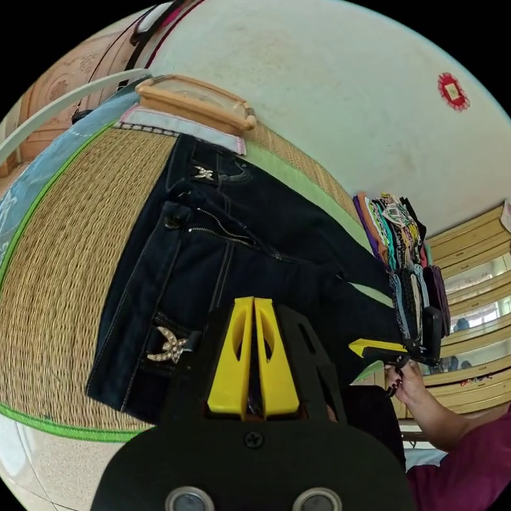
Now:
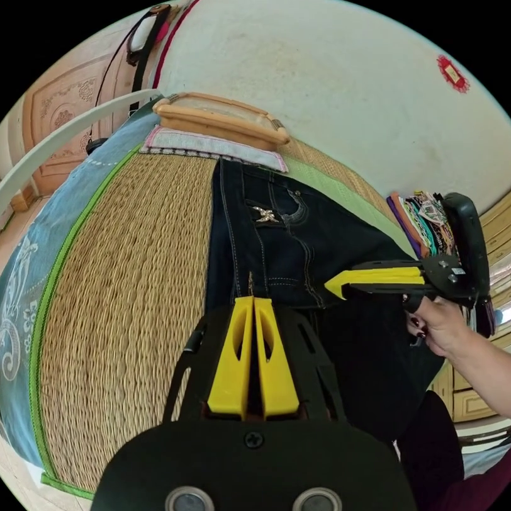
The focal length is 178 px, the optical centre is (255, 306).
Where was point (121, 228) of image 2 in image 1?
[82, 187]
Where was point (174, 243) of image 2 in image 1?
[119, 202]
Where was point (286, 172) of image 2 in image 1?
[243, 154]
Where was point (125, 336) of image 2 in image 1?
[66, 267]
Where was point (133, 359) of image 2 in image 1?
[67, 285]
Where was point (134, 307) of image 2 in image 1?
[77, 246]
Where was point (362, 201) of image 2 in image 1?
[321, 193]
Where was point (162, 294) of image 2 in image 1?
[100, 238]
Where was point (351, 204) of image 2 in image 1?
[307, 193]
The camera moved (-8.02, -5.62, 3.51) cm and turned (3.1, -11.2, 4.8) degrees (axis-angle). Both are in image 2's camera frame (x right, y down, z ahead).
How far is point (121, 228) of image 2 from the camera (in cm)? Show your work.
In image 1: (82, 187)
Lens distortion: too large to triangulate
Depth by eye ≈ 20.3 cm
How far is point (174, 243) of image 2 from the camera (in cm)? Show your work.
In image 1: (119, 202)
Lens distortion: too large to triangulate
Depth by eye ≈ 23.2 cm
